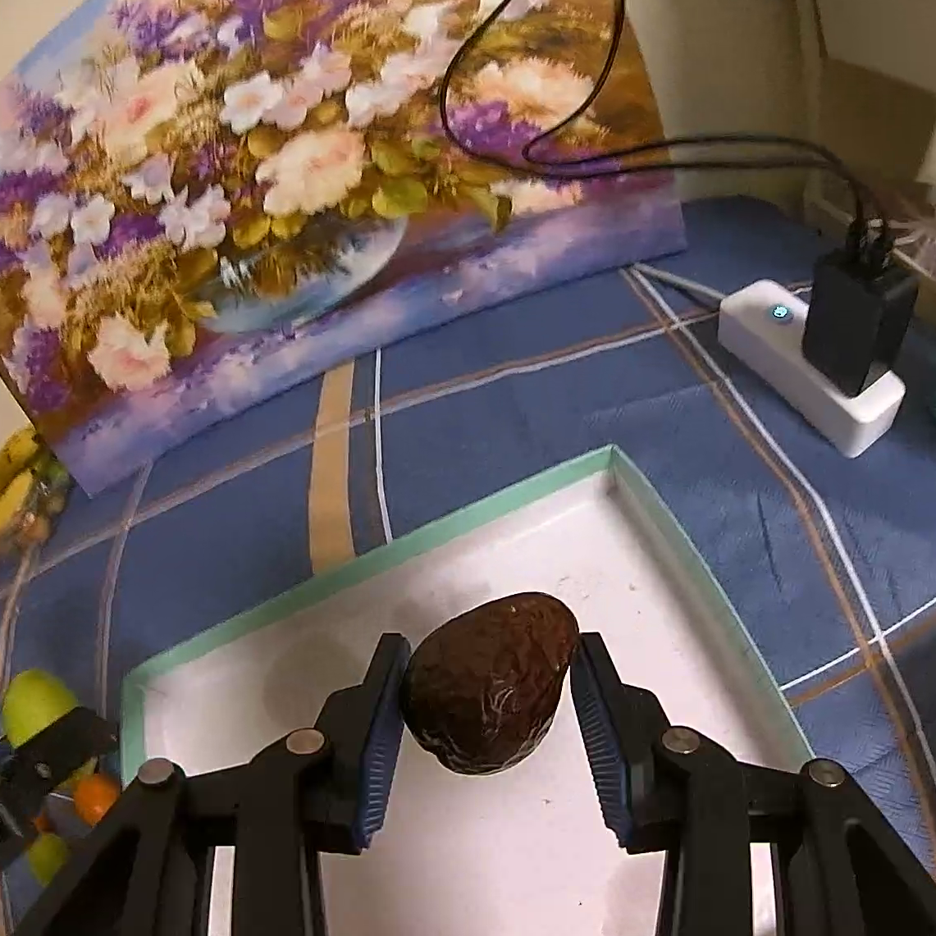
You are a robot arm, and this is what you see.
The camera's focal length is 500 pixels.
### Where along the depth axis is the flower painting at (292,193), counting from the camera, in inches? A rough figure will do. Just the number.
10

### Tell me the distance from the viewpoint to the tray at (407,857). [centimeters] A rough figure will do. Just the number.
16

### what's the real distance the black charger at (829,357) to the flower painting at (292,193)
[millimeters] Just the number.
324

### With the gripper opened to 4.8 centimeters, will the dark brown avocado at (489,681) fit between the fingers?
Yes.

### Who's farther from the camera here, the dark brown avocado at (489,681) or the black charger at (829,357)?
black charger

